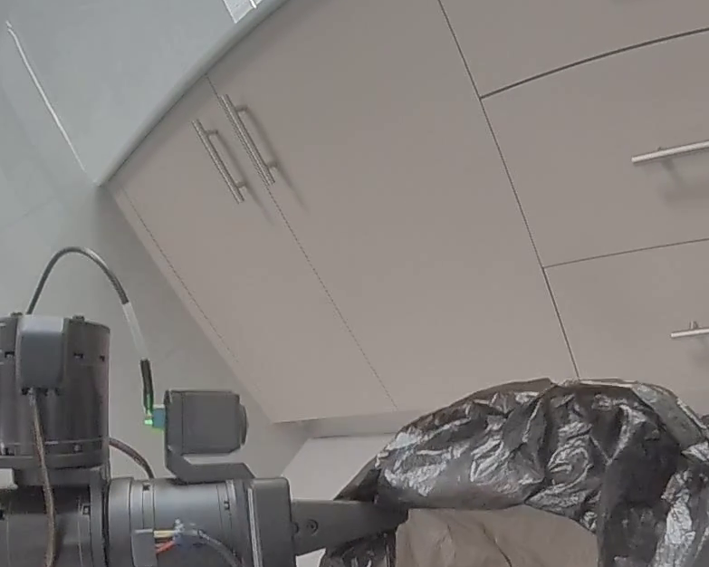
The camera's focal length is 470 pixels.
Of the spot at pixel (594, 96) and the spot at pixel (177, 218), the shallower in depth is the spot at pixel (594, 96).
Checking the spot at pixel (204, 283) against the spot at pixel (572, 353), the one with less depth is the spot at pixel (572, 353).
The depth of the spot at pixel (692, 280) is 47 centimetres.
The distance from the camera to the spot at pixel (643, 177) is 47 centimetres.
